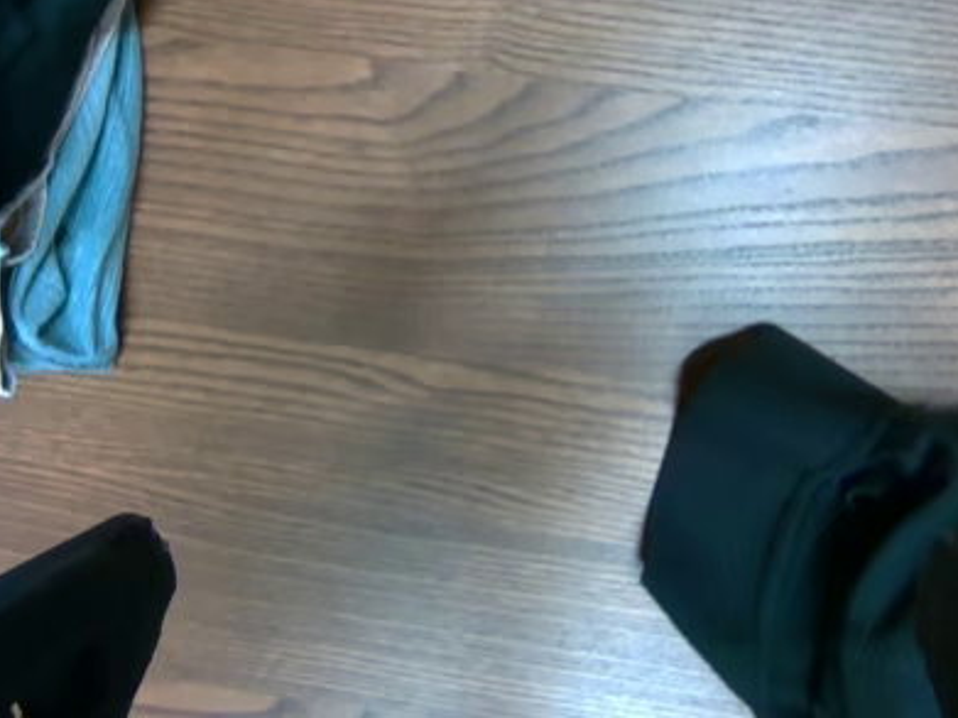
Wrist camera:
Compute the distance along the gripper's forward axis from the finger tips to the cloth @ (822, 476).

176 millimeters

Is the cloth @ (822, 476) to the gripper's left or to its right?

right

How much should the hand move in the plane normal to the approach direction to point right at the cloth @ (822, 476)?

right: 109 millimeters and down: 135 millimeters

